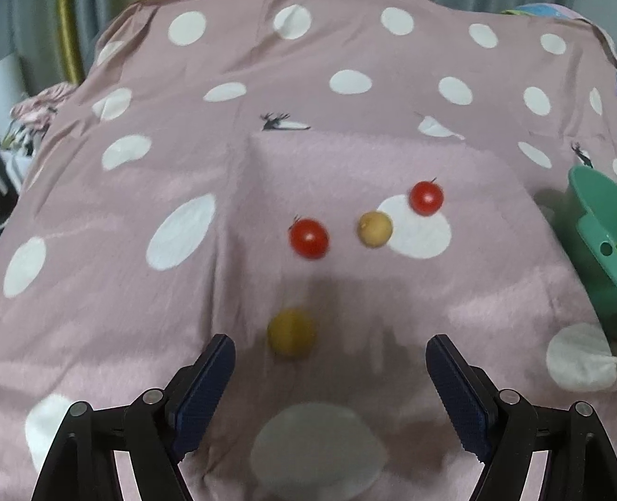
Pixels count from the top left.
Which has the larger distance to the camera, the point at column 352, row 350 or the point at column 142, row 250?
The point at column 142, row 250, I'd say.
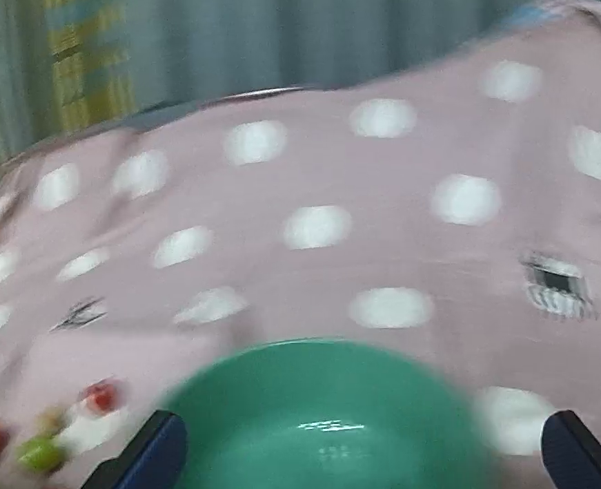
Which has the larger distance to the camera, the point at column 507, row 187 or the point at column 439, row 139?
The point at column 439, row 139, I'd say.
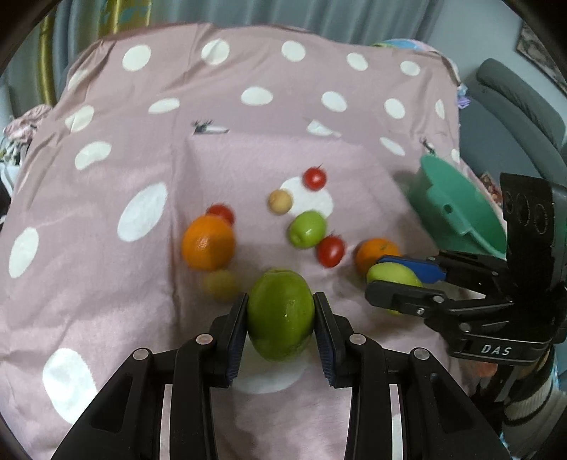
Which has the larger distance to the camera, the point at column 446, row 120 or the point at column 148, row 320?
The point at column 446, row 120, I'd say.
